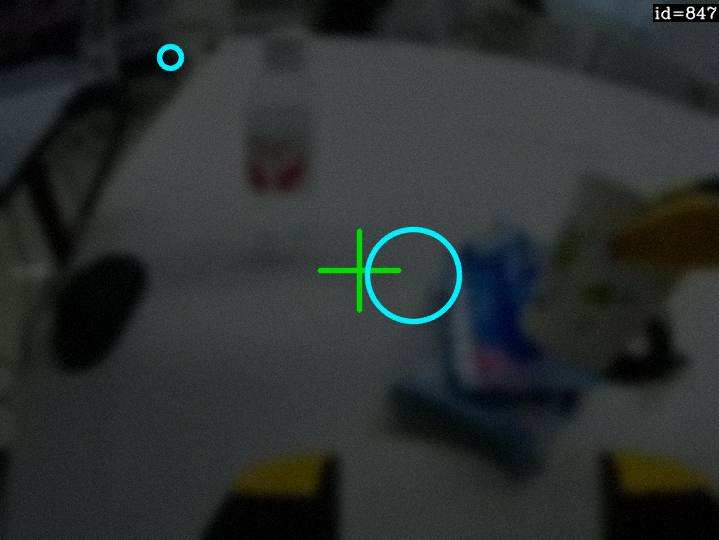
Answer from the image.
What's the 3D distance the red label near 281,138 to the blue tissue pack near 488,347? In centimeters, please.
The direct distance between the red label near 281,138 and the blue tissue pack near 488,347 works out to 19.8 cm.
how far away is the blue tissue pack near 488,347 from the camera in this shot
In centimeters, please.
The blue tissue pack near 488,347 lies at roughly 26.5 cm from the camera.
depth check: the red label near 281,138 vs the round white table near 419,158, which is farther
Of the red label near 281,138 and the round white table near 419,158, the more distant from the viewpoint is the round white table.
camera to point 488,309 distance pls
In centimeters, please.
From the viewpoint of this photo, point 488,309 is 28.6 cm away.
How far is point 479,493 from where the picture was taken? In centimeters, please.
The scene depth at point 479,493 is 20.8 cm.
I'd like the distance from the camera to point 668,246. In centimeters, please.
Point 668,246 appears at a camera distance of 12.5 cm.
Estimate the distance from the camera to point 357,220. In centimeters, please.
The distance from the camera to point 357,220 is 39.3 cm.
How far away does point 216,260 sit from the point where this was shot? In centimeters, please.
From the look of it, point 216,260 is 34.0 cm from the camera.
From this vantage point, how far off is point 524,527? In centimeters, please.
The camera sees point 524,527 at a depth of 19.0 cm.
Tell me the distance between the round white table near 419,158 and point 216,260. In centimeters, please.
The distance from the round white table near 419,158 to point 216,260 is 27.7 cm.
